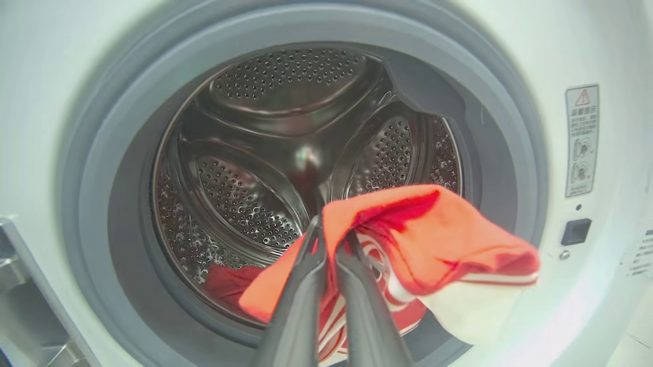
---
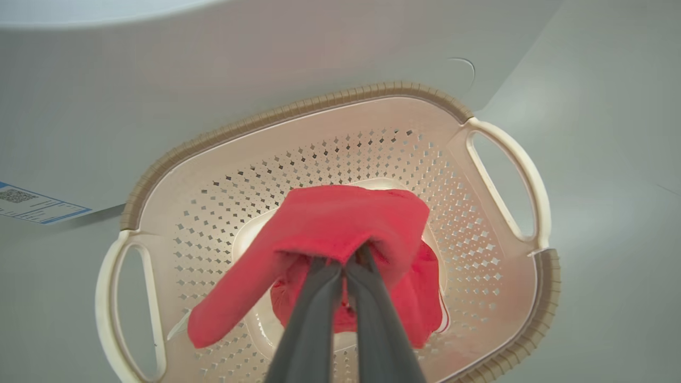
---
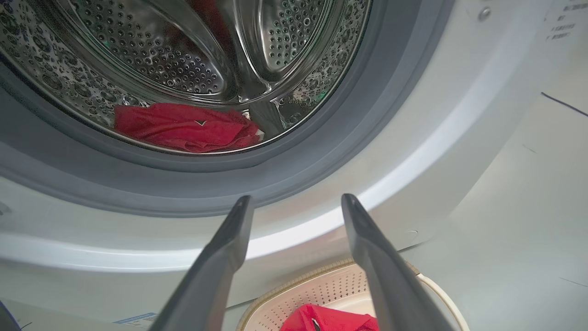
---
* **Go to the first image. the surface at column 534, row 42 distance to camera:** 129 millimeters
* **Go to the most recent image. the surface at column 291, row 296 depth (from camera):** 295 millimeters
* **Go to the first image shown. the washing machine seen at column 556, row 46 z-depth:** 130 millimeters
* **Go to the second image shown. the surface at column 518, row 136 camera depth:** 387 millimeters
